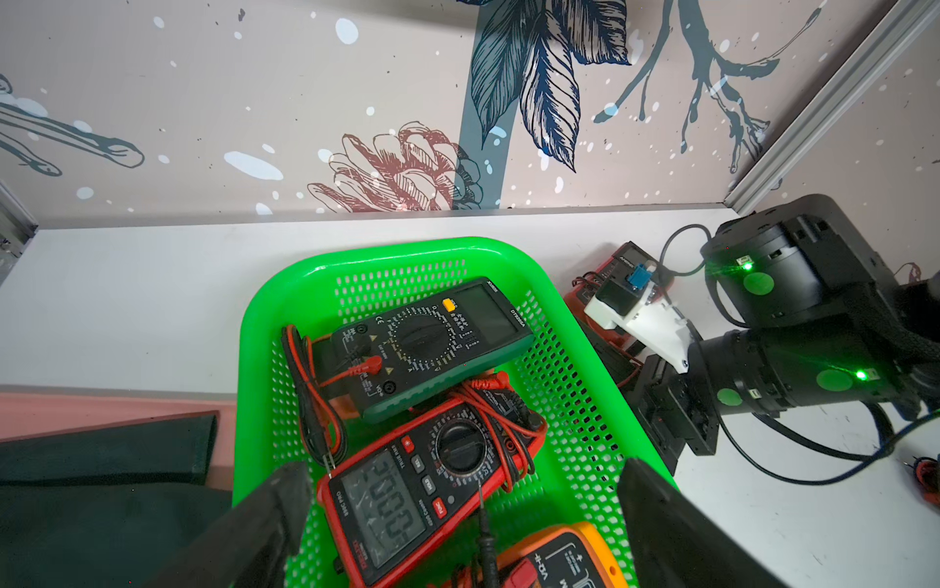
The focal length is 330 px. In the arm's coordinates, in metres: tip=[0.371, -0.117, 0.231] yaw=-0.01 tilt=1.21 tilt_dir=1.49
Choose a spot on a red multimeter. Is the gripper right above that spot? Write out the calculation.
Red multimeter: at (399, 495)
Going straight down, the gripper lands at: (418, 548)
Offset right in the image ≈ -0.015 m
Offset up in the image ≈ 0.029 m
Image right, in the arm's axes = (cos(yaw), sin(yaw)) = (cos(-0.01), sin(-0.01)) = (1.000, -0.010)
Image up, in the arm's axes = (-sin(yaw), cos(yaw)) = (0.010, 1.000)
Move = offset right * image right + offset up * image up = -0.015 * (1.000, -0.010) + 0.029 * (0.010, 1.000) = (-0.015, 0.029) m
Target = tip + move = (0.371, -0.117) + (-0.015, 0.029) = (0.356, -0.088) m
Distance to move = sqrt((-0.015)^2 + 0.029^2) = 0.033 m
Lined up (within 0.02 m)? 0.033 >= 0.02, so no
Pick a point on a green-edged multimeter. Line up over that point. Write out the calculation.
Green-edged multimeter: at (438, 339)
Going straight down, the gripper lands at: (418, 548)
Offset right in the image ≈ 0.004 m
Offset up in the image ≈ 0.133 m
Image right, in the arm's axes = (cos(yaw), sin(yaw)) = (cos(-0.01), sin(-0.01)) = (1.000, -0.010)
Image up, in the arm's axes = (-sin(yaw), cos(yaw)) = (0.010, 1.000)
Move = offset right * image right + offset up * image up = 0.004 * (1.000, -0.010) + 0.133 * (0.010, 1.000) = (0.005, 0.133) m
Target = tip + move = (0.371, -0.117) + (0.005, 0.133) = (0.376, 0.016) m
Distance to move = sqrt(0.005^2 + 0.133^2) = 0.133 m
Already lined up (within 0.02 m)? 0.133 >= 0.02, so no
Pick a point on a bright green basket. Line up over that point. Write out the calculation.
Bright green basket: at (334, 288)
Going straight down, the gripper lands at: (418, 548)
Offset right in the image ≈ -0.094 m
Offset up in the image ≈ 0.178 m
Image right, in the arm's axes = (cos(yaw), sin(yaw)) = (cos(-0.01), sin(-0.01)) = (1.000, -0.010)
Image up, in the arm's axes = (-sin(yaw), cos(yaw)) = (0.010, 1.000)
Move = offset right * image right + offset up * image up = -0.094 * (1.000, -0.010) + 0.178 * (0.010, 1.000) = (-0.092, 0.179) m
Target = tip + move = (0.371, -0.117) + (-0.092, 0.179) = (0.279, 0.062) m
Distance to move = sqrt((-0.092)^2 + 0.179^2) = 0.201 m
Already lined up (within 0.02 m)? 0.201 >= 0.02, so no
